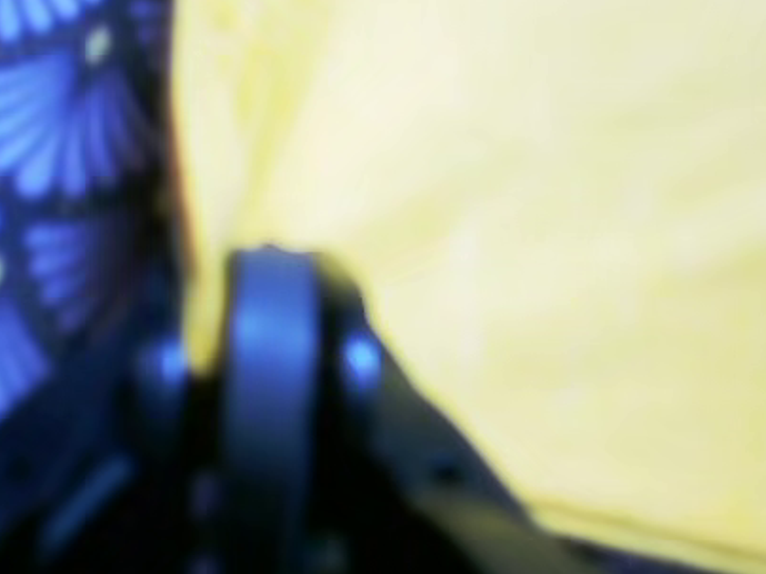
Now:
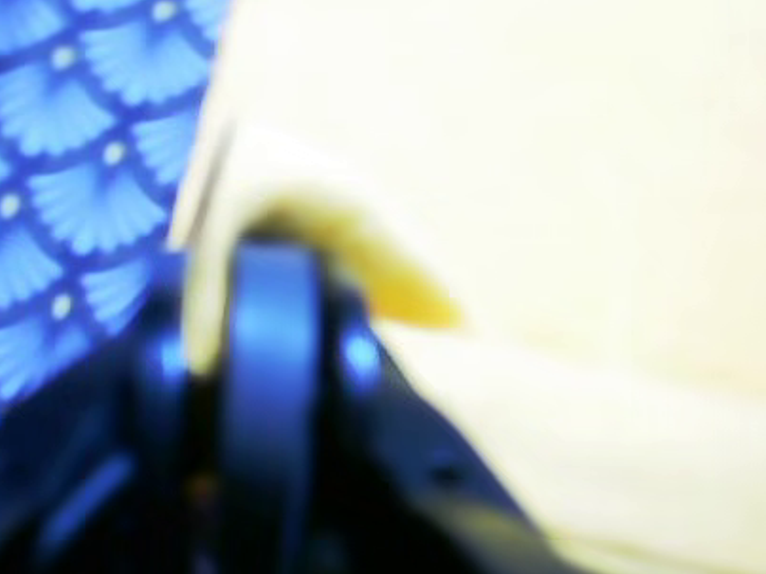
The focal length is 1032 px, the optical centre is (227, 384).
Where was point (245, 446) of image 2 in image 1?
moved
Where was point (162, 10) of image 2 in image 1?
out of view
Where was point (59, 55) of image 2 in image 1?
out of view
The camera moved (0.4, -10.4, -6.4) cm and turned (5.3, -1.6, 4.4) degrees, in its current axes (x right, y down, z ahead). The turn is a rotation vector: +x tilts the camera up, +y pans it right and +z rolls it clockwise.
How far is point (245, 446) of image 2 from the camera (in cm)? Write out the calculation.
Match in image 1: it moved, so can't triangulate
Estimated depth ~ 10.0 cm
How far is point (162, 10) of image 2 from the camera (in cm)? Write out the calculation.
Match in image 1: out of view, so can't triangulate
Estimated depth ~ 25.5 cm
